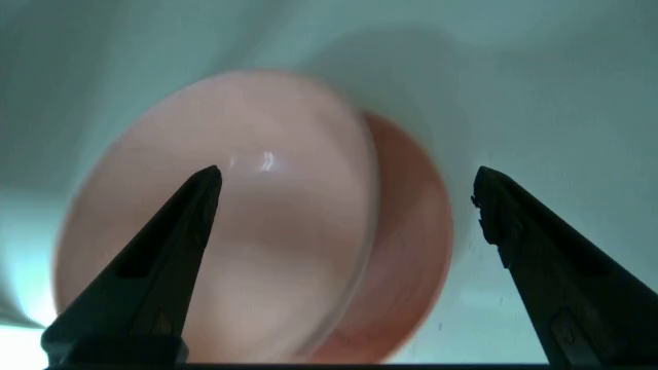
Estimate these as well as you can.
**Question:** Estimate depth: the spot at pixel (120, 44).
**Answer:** 31.8cm

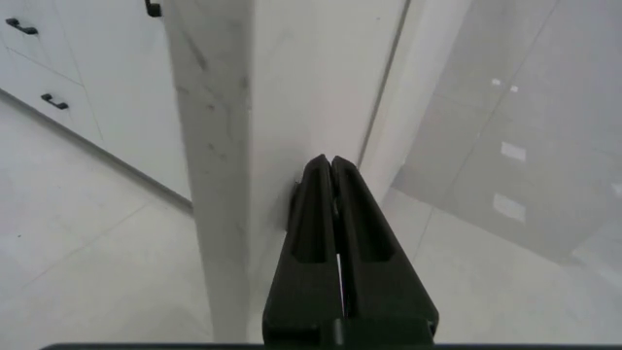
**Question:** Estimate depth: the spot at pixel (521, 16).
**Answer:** 72.1cm

